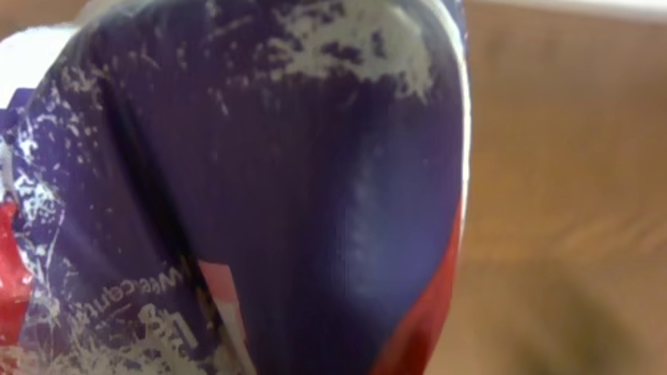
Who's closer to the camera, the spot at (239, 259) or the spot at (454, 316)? spot at (239, 259)
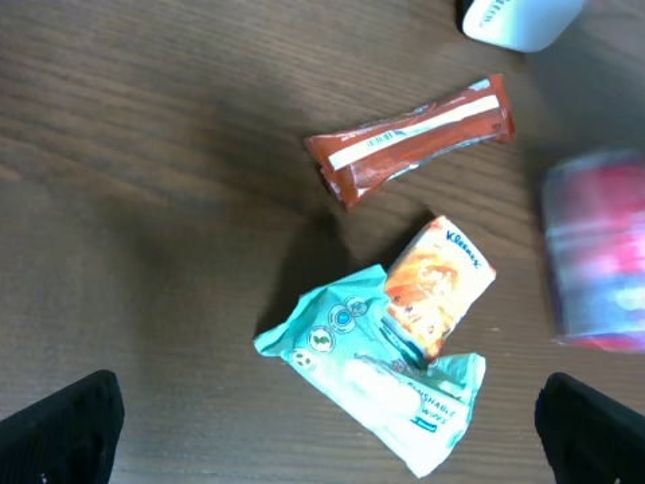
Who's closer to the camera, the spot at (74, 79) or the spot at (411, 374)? spot at (411, 374)
